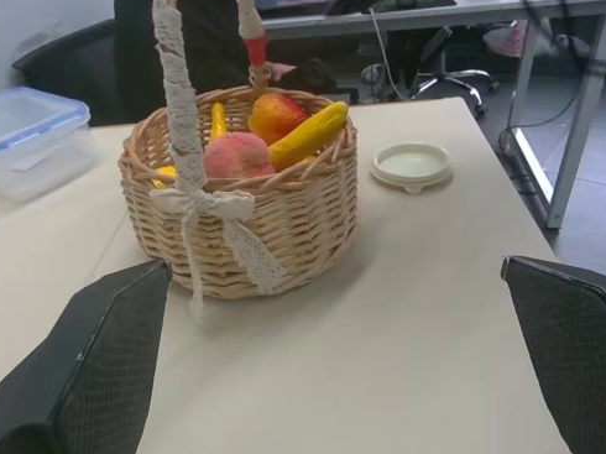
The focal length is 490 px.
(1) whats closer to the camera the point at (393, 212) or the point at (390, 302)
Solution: the point at (390, 302)
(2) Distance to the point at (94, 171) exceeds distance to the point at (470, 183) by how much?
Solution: 110 millimeters
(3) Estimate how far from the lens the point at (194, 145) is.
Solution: 285 millimeters
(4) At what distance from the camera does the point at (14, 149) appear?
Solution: 584 millimeters
